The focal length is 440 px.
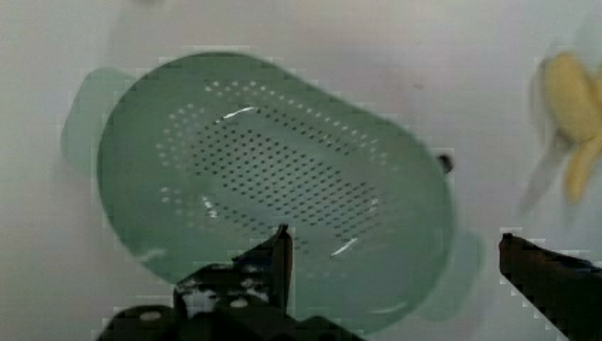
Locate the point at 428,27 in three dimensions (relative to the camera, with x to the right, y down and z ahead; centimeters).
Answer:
(8.9, -10.2, 32.6)

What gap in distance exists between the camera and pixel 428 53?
0.328 m

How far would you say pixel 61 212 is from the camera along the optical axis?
29.5 centimetres

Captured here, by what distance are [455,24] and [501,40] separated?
0.037m

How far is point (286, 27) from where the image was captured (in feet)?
0.993

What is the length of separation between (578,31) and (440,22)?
0.343 ft

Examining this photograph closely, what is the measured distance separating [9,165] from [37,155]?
0.019 m

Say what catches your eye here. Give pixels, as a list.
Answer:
- strainer (277, 171)

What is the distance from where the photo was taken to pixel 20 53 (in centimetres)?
28.1

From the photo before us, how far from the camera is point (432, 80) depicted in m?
0.330

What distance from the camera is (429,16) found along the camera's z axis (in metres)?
0.326

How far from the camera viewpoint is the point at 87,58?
0.290 metres

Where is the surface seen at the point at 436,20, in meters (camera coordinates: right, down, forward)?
(0.095, -0.107, 0.326)

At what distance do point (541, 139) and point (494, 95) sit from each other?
0.051m

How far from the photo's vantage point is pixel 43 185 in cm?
29.1
